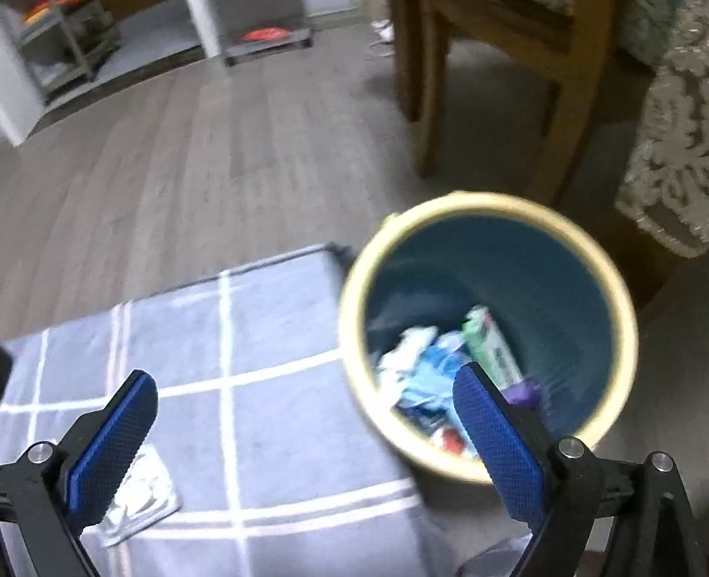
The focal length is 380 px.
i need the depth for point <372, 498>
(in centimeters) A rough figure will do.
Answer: The camera is 25 centimeters from point <372, 498>.
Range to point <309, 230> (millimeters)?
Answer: I'd say 692 millimeters.
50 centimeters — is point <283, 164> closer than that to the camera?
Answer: no
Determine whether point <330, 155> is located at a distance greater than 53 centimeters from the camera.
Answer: yes
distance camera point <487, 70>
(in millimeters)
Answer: Depth: 999 millimeters.
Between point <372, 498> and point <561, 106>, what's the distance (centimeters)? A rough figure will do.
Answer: Roughly 40 centimeters in a straight line.
